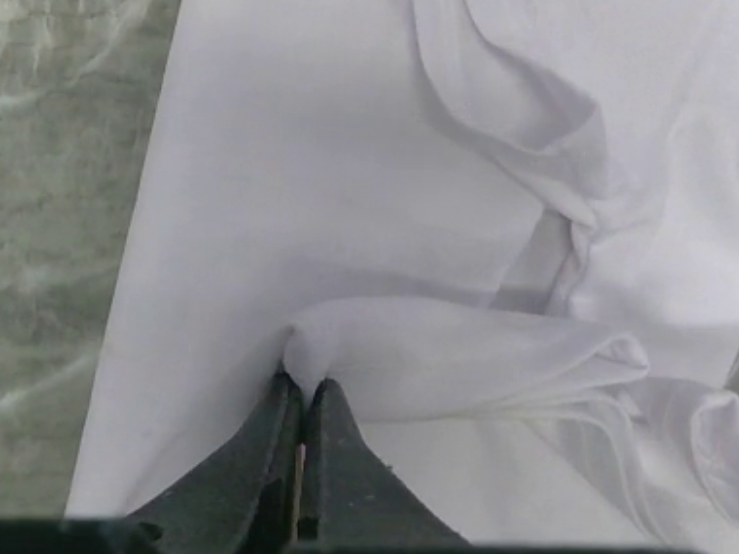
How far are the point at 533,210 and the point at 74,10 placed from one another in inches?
5.49

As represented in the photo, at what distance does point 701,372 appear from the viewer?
0.281 metres

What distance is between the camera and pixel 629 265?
246 mm

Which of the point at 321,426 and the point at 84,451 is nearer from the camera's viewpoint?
the point at 321,426

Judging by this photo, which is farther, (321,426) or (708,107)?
(708,107)

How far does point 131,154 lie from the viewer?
0.197 m

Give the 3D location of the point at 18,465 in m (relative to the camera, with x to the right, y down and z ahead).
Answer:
(-0.098, 0.052, 0.205)

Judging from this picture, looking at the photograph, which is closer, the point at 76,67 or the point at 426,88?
the point at 76,67

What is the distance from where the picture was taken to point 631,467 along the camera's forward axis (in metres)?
0.211

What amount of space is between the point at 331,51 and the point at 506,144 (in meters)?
0.056

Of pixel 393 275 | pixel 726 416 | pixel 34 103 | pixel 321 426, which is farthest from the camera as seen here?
pixel 393 275

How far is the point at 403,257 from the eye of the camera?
0.229 metres

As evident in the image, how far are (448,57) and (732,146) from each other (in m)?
0.101

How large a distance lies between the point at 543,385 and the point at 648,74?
0.326 ft

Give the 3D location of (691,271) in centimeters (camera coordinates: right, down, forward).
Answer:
(10.8, -0.2, 26.0)

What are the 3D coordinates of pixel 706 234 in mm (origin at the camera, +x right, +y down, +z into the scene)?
(112, -14, 256)

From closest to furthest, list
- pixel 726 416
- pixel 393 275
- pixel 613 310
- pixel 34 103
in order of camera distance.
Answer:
1. pixel 34 103
2. pixel 726 416
3. pixel 393 275
4. pixel 613 310

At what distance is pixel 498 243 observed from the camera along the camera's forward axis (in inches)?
9.30

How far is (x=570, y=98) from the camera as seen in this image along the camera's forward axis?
0.220 metres

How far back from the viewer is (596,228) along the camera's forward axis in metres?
0.234

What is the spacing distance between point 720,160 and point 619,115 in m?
0.044

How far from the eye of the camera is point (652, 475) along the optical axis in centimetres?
21.1

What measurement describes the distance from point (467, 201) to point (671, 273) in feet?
0.260
